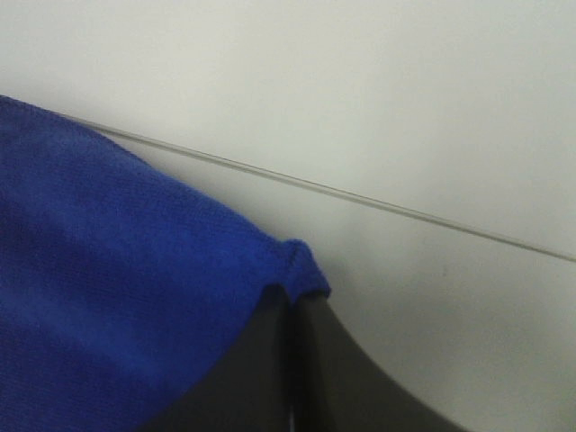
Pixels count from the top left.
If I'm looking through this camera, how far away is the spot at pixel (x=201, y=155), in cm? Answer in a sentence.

The scene depth at the spot at pixel (x=201, y=155) is 18.7 cm.

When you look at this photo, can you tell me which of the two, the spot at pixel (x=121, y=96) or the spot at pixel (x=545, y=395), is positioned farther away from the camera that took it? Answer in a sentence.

As for the spot at pixel (x=121, y=96) and the spot at pixel (x=545, y=395), the farther away is the spot at pixel (x=121, y=96).

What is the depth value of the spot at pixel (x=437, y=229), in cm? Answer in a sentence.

Looking through the camera, the spot at pixel (x=437, y=229) is about 17.2 cm away.

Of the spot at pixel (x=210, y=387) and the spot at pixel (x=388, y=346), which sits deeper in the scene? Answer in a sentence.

Of the spot at pixel (x=210, y=387) and the spot at pixel (x=388, y=346), the one farther from the camera is the spot at pixel (x=388, y=346).

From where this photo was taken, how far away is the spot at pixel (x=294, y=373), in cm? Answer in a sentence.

The image puts the spot at pixel (x=294, y=373) at a depth of 10.6 cm.

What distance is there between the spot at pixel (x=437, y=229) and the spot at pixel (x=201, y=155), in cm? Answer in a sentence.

The 3D distance between the spot at pixel (x=437, y=229) and the spot at pixel (x=201, y=155) comes to 9.9 cm.

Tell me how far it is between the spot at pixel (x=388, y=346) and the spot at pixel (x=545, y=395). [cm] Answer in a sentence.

In the real scene, the spot at pixel (x=388, y=346) and the spot at pixel (x=545, y=395) are separated by 5.4 cm, point to point.

